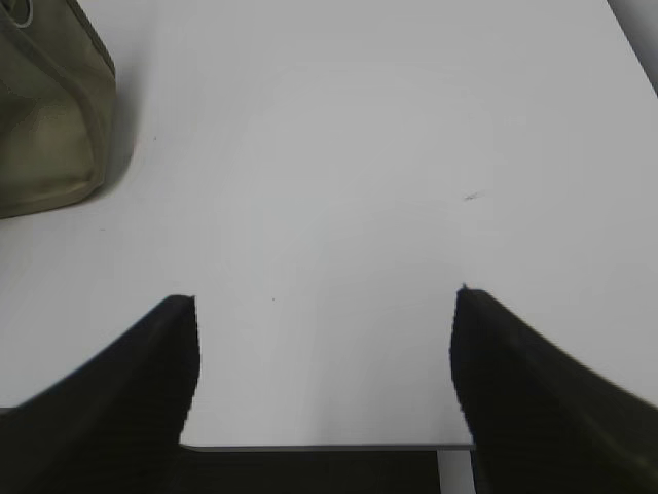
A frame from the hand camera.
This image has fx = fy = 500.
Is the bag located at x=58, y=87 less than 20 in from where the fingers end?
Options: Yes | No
Yes

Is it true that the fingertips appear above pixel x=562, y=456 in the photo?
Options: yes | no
yes

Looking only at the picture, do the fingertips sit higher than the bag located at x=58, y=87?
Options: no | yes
no

